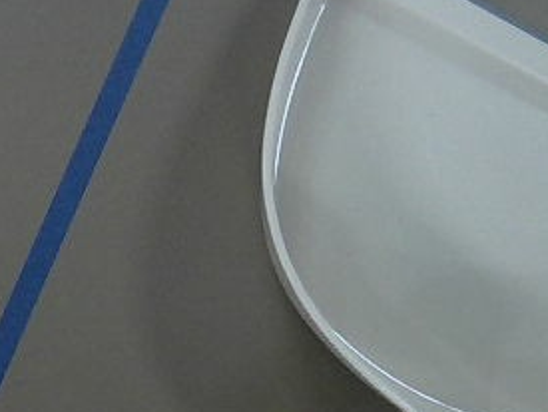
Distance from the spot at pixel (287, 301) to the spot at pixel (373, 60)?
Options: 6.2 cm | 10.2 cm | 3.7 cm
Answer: 10.2 cm
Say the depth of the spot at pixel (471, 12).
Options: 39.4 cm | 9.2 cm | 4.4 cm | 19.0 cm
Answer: 39.4 cm
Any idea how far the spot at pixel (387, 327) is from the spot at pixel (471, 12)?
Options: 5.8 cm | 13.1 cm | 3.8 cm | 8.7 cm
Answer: 13.1 cm
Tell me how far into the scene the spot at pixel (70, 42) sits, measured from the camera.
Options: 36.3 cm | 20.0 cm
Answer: 36.3 cm
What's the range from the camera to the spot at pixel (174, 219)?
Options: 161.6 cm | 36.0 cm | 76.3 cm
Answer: 36.0 cm
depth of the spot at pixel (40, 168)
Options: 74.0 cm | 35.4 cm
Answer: 35.4 cm
